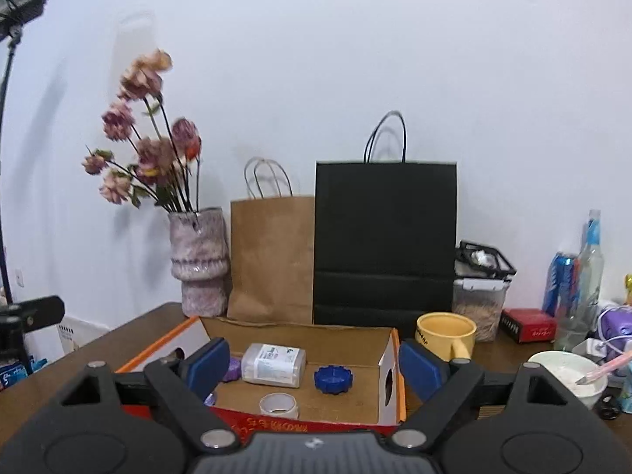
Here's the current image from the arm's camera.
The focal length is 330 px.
Test: the blue lid width greater than 10 centimeters?

Nope.

Between the open cardboard box at <297, 335> and the black bag at <384, 243>, how far is it?

Roughly 21.6 centimeters.

Of the brown paper bag at <270, 257> and the white bottle, which has the smaller depth?

The white bottle.

Between the blue lid and the open cardboard box, which is nearer the lens?

The blue lid.

